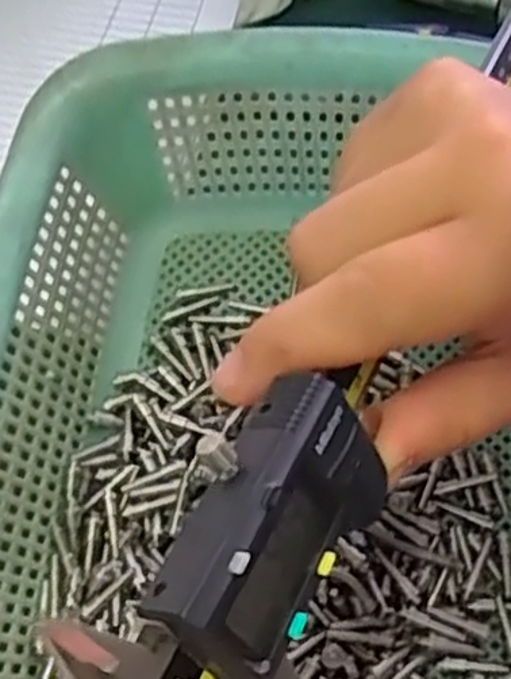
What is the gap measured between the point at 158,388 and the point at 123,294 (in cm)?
4.4

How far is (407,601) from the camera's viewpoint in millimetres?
290

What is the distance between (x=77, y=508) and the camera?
0.319 meters

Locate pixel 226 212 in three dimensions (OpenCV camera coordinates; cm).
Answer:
(-1.1, -5.1, 37.3)

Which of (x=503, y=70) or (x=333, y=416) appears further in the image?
(x=503, y=70)

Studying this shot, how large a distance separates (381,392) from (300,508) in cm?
4.7

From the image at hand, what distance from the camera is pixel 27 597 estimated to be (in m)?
0.306

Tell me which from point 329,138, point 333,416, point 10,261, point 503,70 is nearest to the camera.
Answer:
point 333,416

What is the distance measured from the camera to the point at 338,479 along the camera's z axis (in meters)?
0.178

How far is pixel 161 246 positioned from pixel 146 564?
0.431 feet

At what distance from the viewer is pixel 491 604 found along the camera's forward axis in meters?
0.292

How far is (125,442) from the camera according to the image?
330 millimetres

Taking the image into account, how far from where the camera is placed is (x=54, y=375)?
0.325 m

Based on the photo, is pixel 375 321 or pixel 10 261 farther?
pixel 10 261

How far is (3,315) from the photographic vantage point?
29.8cm

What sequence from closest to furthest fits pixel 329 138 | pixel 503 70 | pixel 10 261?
pixel 503 70, pixel 10 261, pixel 329 138

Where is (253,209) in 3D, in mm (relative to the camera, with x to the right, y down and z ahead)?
(0, -53, 371)

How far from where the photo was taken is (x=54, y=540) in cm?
31.8

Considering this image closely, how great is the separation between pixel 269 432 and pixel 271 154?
0.203 meters

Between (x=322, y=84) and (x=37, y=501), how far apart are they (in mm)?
177

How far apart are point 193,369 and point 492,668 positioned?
0.515 feet

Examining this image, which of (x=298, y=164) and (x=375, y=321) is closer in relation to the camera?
(x=375, y=321)

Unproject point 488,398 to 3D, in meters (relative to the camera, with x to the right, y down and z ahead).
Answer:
(0.055, 0.014, 0.201)
